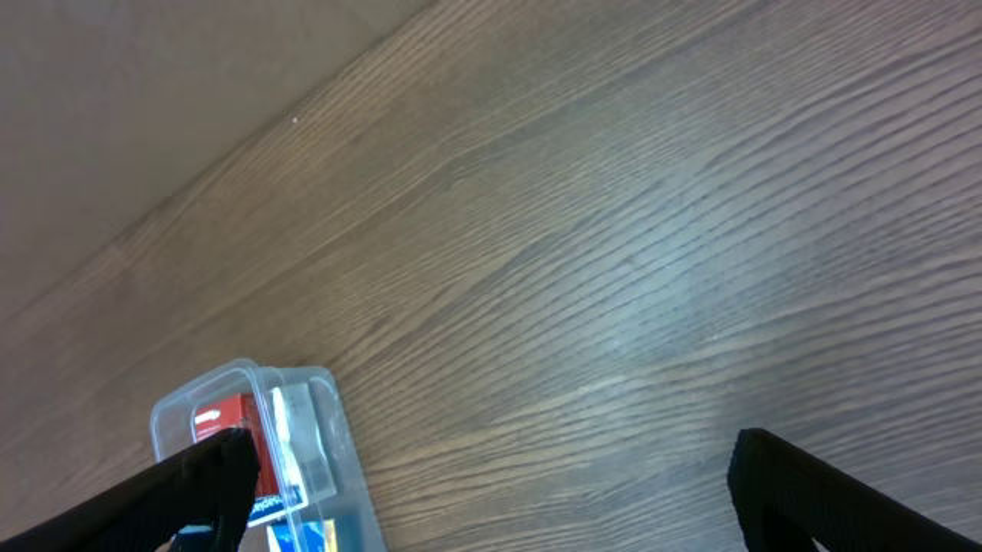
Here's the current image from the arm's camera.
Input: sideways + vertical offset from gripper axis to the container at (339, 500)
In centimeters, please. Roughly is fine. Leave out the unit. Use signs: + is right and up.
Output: -12, -27
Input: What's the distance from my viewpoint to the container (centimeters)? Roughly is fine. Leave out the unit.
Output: 42
